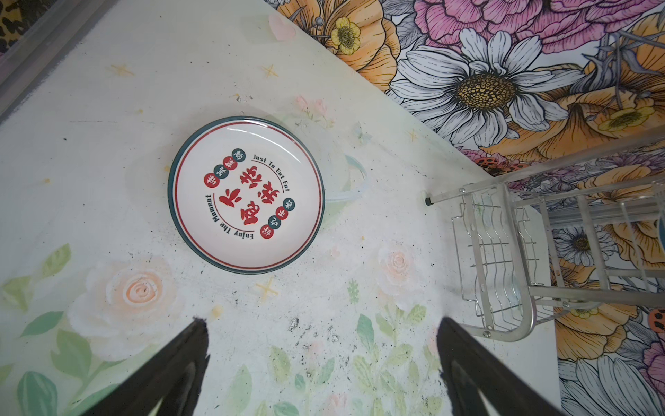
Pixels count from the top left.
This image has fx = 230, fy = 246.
(1) Which way should the dish rack at 527,295 be pushed to move it toward the middle of the photo, left or right?
Solution: left
(2) Is it false that the dish rack at 527,295 sits left of the photo's centre?
Solution: yes
